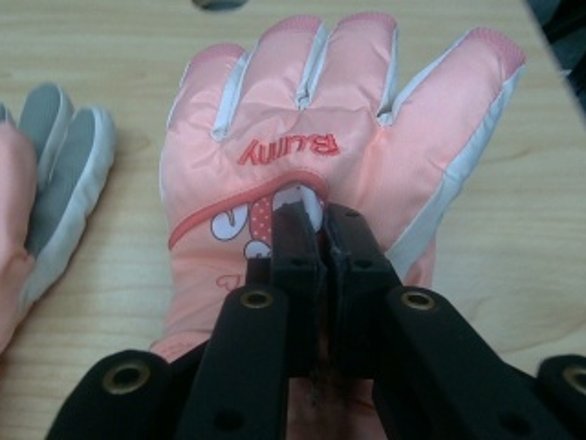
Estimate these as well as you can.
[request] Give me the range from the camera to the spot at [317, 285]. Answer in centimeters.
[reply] 8.0 centimeters
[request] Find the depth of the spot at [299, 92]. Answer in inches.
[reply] 5.3 inches
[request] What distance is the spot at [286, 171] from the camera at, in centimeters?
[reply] 11.3 centimeters
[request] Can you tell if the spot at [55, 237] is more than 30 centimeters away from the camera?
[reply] No
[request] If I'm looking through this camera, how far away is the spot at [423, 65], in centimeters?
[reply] 28.8 centimeters
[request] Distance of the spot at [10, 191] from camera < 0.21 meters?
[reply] Yes
